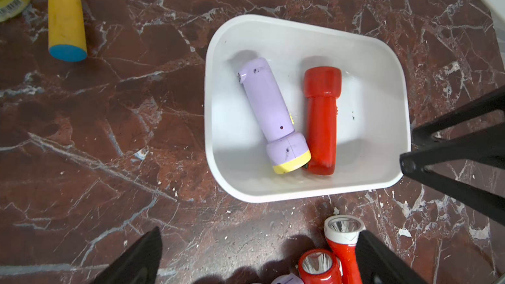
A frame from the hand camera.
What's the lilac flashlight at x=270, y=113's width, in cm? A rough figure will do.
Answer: around 4 cm
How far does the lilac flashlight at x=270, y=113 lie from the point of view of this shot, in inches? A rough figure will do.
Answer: around 9 in
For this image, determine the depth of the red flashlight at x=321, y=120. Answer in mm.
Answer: around 261 mm
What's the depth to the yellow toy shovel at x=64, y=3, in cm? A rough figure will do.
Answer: around 19 cm
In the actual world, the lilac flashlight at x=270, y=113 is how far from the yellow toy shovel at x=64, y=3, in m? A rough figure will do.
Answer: around 0.21 m
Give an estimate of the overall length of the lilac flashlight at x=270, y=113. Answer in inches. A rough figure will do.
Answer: around 5 in
